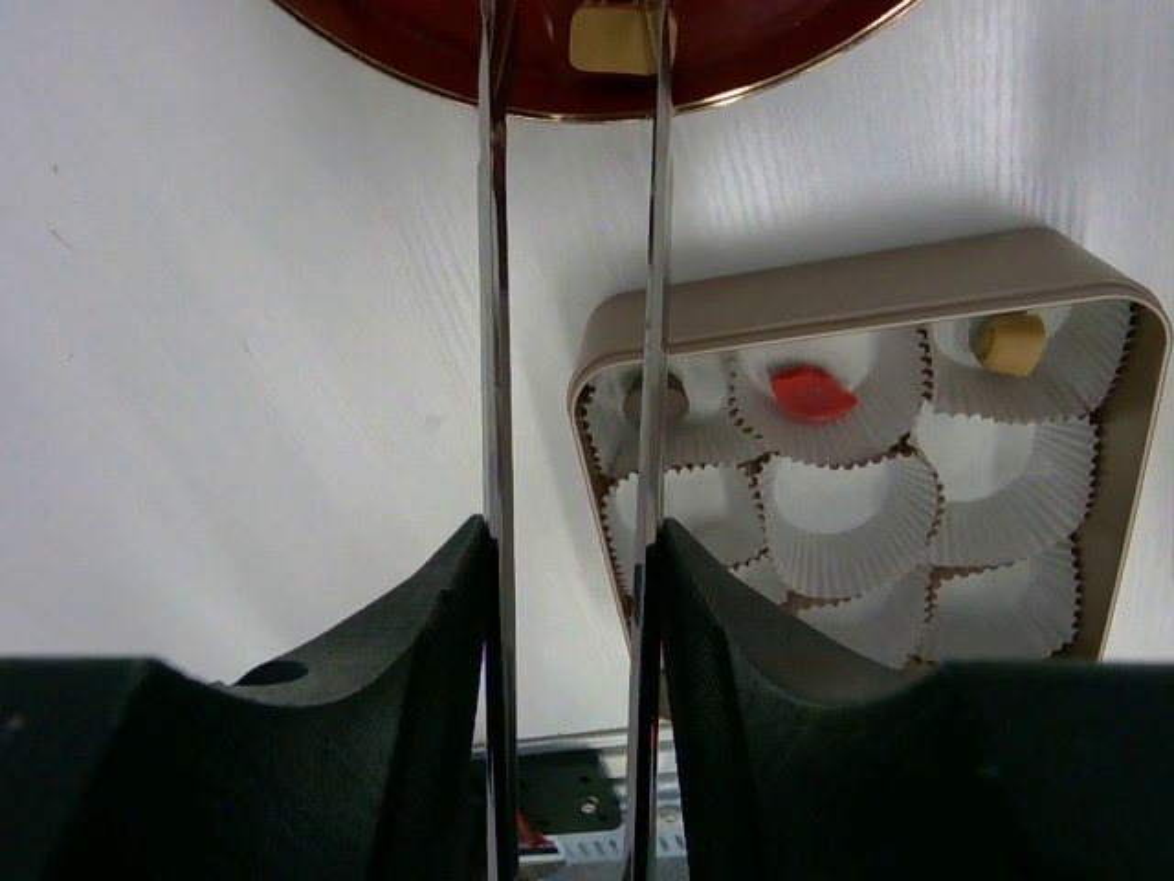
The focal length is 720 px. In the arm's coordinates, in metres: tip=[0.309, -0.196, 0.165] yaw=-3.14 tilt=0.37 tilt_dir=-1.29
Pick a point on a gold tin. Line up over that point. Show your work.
Gold tin: pixel (863, 276)
Spot straight below the gripper: (607, 349)
Gap right in the image: about 0.085 m
Gap up in the image: about 0.019 m
Image right, in the arm's axes = (cos(yaw), sin(yaw)) = (cos(-3.14), sin(-3.14)) = (-1.000, -0.002)
Image up, in the arm's axes = (-sin(yaw), cos(yaw)) = (0.002, -1.000)
Move = gap right * image right + gap up * image up = 0.085 * (-1.000, -0.002) + 0.019 * (0.002, -1.000) = (-0.085, -0.019) m
Target = tip + move = (0.309, -0.196) + (-0.085, -0.019) = (0.224, -0.215) m
Distance to move = sqrt((-0.085)^2 + (-0.019)^2) = 0.087 m
Already lined up (within 0.02 m)? 0.087 >= 0.02, so no
